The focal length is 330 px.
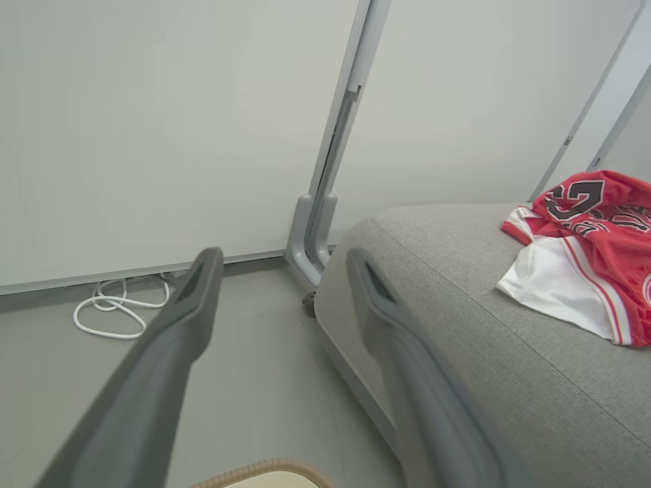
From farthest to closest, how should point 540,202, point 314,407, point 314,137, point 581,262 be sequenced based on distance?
1. point 314,137
2. point 314,407
3. point 540,202
4. point 581,262

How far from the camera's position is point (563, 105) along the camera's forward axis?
118.7 cm

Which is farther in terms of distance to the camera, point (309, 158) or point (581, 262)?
point (309, 158)

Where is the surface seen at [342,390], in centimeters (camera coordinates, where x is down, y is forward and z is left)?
(28.4, 65.6, -3.3)

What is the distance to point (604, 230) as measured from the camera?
0.43m

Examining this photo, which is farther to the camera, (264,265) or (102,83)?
(264,265)

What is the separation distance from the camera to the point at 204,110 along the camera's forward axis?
0.57 metres

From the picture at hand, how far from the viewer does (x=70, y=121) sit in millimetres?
464

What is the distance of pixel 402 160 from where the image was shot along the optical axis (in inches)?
36.32

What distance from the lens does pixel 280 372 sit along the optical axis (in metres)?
0.65

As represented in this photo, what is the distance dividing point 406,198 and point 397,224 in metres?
0.52

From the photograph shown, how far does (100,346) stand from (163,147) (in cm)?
38.6

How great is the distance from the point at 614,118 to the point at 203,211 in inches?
55.90

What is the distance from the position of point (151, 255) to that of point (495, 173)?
1140 mm

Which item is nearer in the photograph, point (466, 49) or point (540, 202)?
point (540, 202)

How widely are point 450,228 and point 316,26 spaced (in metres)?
0.44

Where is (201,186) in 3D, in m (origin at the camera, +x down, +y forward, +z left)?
(-0.115, 0.644, 0.249)

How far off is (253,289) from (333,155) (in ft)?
1.26

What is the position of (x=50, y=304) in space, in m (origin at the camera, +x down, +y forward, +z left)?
(0.124, 0.618, 0.555)

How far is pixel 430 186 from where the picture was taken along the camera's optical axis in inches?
41.51

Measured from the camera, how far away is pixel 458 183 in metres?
1.13

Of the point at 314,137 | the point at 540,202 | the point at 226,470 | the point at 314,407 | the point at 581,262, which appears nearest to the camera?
the point at 581,262

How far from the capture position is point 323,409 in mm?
611
